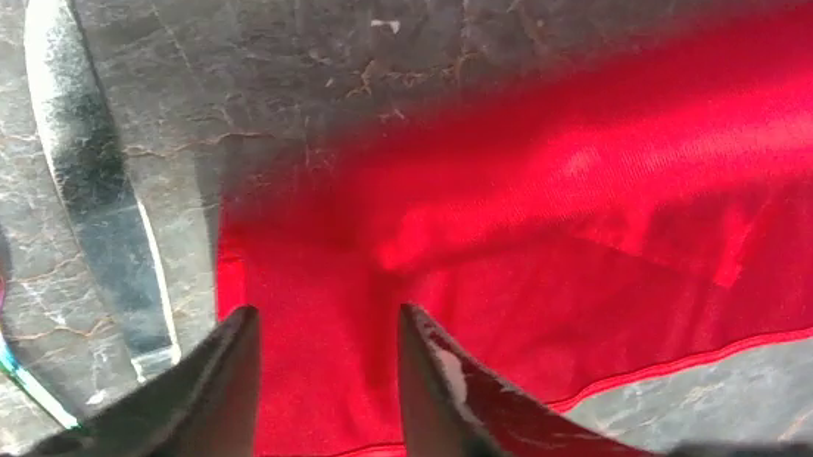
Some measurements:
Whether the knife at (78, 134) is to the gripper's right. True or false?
False.
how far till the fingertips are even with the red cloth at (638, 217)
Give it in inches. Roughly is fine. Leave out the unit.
3
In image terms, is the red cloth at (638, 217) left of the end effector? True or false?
False.
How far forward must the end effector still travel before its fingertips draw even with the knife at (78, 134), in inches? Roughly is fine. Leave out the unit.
2
